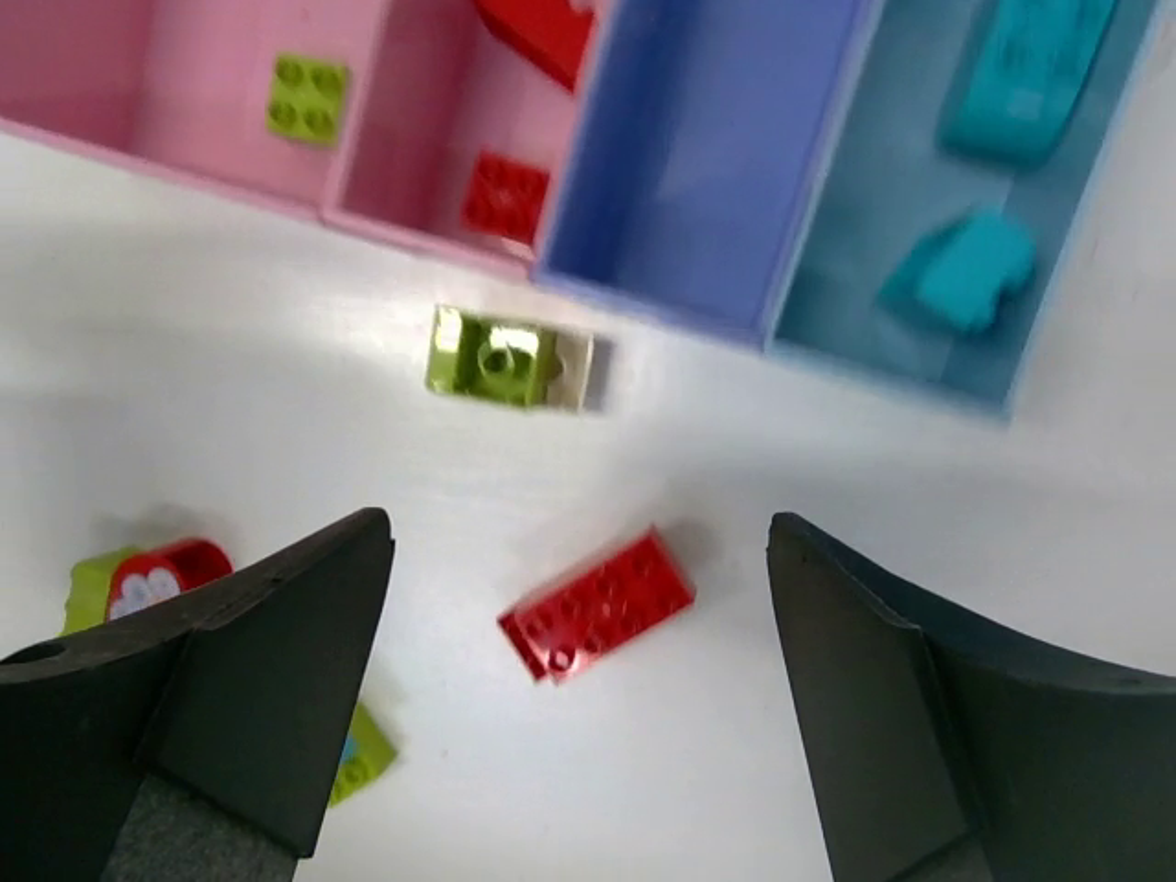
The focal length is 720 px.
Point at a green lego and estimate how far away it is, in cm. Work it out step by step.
Pixel: (307, 90)
Edge pixels: (297, 140), (314, 59)
Span in the image = √((314 − 297)² + (140 − 59)²) = 83 px
Physical span ≈ 3.2 cm
Distance from the camera = focal length × physical span / span in the image = 720 × 3.2 / 83 = 27.8 cm
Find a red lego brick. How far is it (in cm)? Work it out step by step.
Pixel: (561, 629)
Edge pixels: (577, 576), (618, 645)
Span in the image = √((618 − 577)² + (645 − 576)²) = 80 px
Physical span ≈ 3.1 cm
Distance from the camera = focal length × physical span / span in the image = 720 × 3.1 / 80 = 27.9 cm
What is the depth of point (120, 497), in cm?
34.4
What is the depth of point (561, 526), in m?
0.306
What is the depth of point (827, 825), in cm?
11.0
